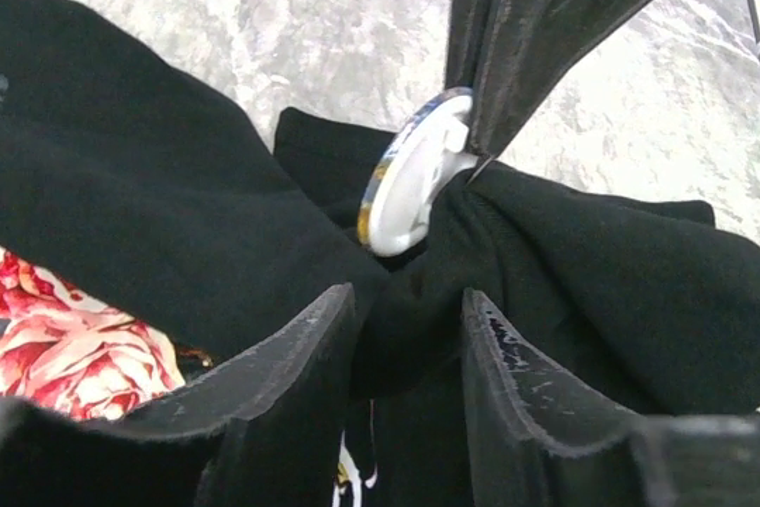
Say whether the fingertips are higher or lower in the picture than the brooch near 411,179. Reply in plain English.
In the picture, the fingertips appear lower than the brooch near 411,179.

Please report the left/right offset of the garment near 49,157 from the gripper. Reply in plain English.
Compared with the fingertips, the garment near 49,157 sits off to the side by 12.5cm left.

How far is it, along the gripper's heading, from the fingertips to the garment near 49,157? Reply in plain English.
In the gripper's forward direction, the gap from the tips to the garment near 49,157 measures 6.7cm.

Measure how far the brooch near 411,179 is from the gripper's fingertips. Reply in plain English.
Measured at the fingertips, my distance to the brooch near 411,179 is 3.4cm.

